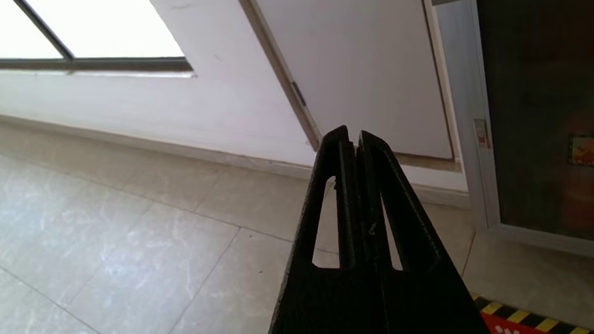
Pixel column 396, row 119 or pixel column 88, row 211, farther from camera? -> Pixel column 88, row 211.
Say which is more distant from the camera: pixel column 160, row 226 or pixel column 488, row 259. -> Pixel column 160, row 226.
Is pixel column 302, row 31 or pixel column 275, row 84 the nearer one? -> Pixel column 302, row 31.
